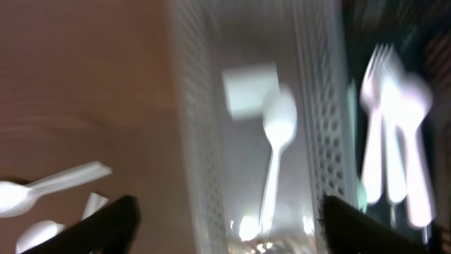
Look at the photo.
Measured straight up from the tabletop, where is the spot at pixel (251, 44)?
Approximately 0 millimetres.
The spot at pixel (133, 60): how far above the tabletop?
Approximately 0 millimetres.
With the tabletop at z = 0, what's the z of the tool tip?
Approximately 185 millimetres.
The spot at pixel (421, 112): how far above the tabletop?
Approximately 16 millimetres.
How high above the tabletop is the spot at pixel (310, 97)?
Approximately 17 millimetres.
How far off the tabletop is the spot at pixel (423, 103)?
Approximately 16 millimetres.
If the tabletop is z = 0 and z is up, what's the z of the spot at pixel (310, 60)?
Approximately 17 millimetres.
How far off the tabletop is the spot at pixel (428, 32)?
Approximately 15 millimetres.
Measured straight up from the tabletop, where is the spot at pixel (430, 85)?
Approximately 18 millimetres.
